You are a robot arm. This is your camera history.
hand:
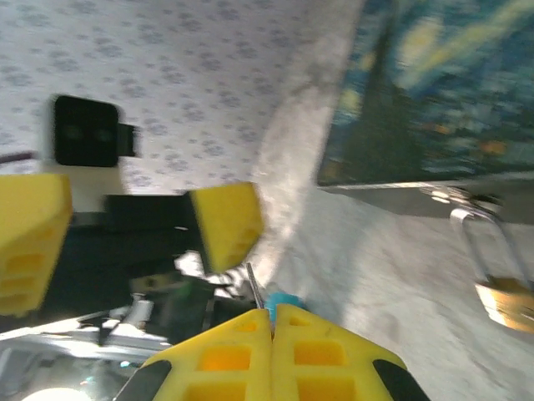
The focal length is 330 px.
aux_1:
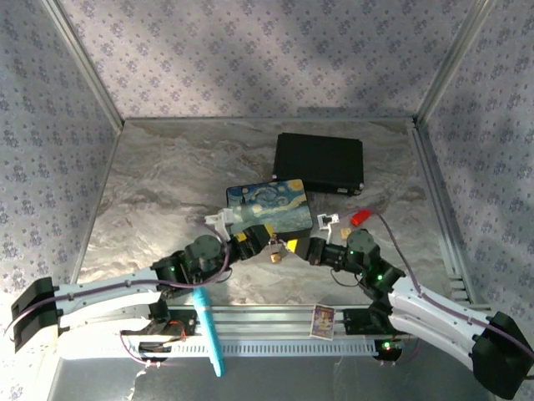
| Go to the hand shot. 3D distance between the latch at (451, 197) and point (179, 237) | 17 centimetres |
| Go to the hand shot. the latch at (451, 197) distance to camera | 16 centimetres |
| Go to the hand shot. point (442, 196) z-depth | 16 centimetres |
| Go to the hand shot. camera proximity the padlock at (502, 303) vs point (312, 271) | the padlock at (502, 303) |
